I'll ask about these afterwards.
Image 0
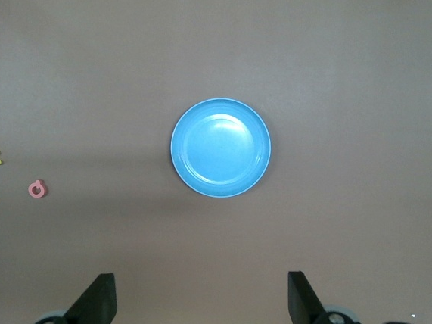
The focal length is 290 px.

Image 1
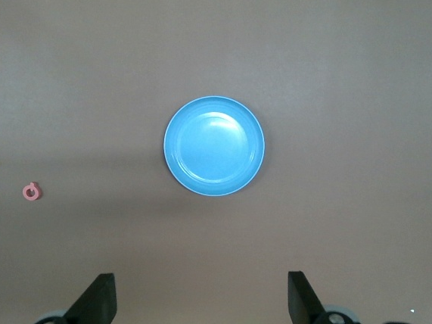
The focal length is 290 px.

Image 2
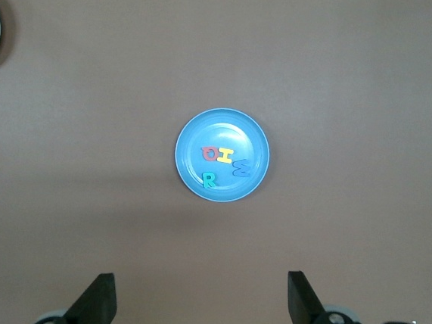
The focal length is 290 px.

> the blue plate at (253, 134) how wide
Around 199 mm, I'd say.
